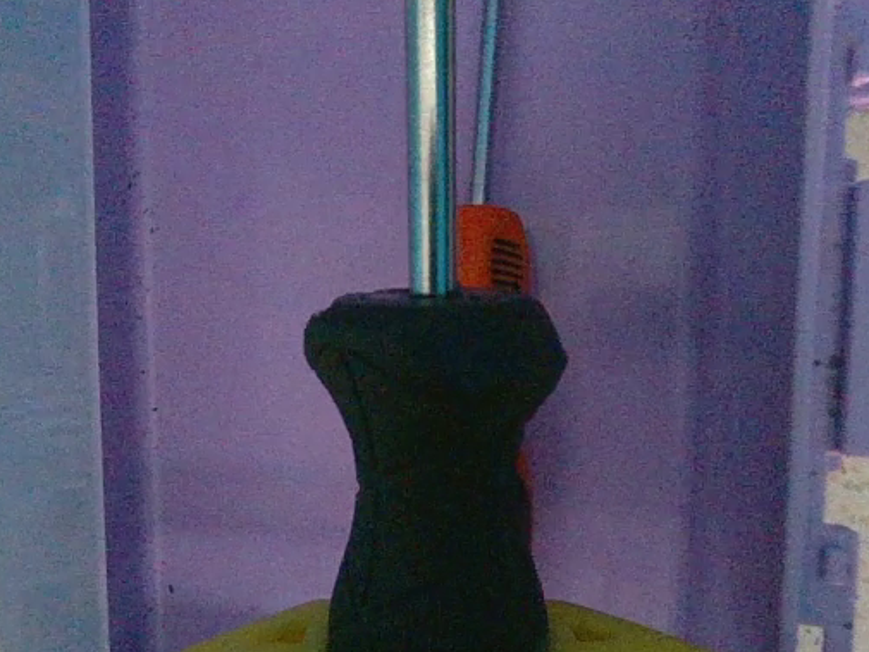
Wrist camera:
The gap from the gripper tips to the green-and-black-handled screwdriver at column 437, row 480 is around 3.7 cm.
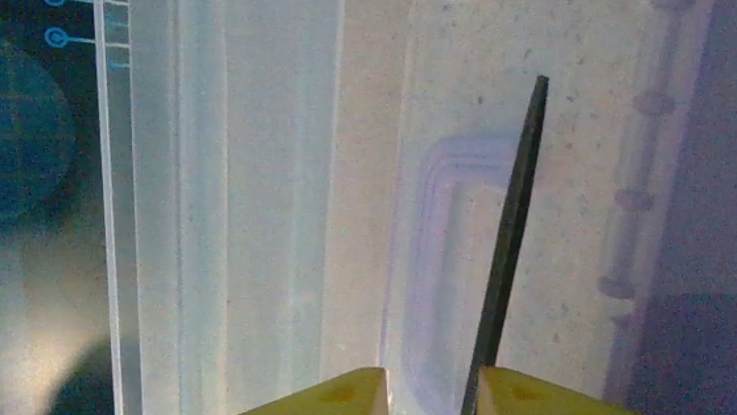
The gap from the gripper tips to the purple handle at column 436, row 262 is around 14.6 cm.
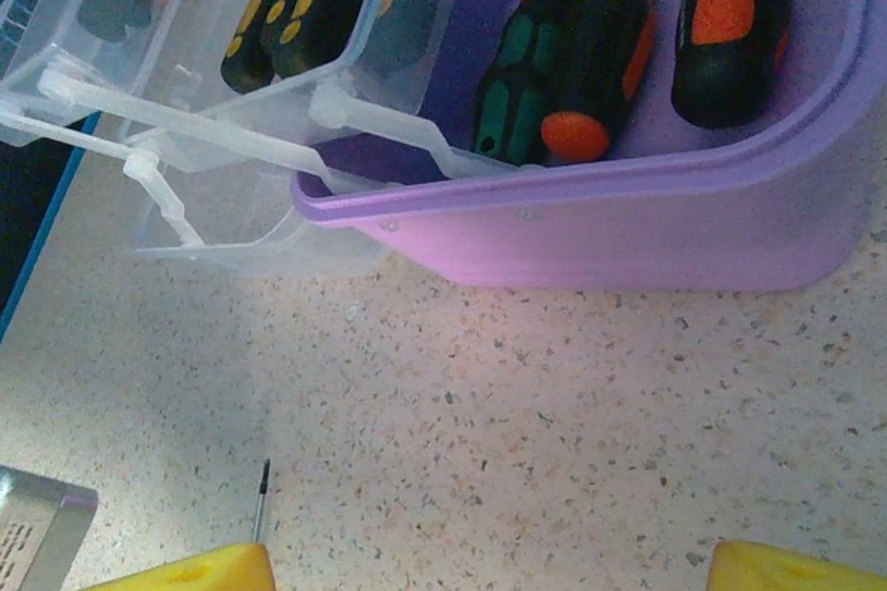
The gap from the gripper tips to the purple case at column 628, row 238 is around 8.2 cm.
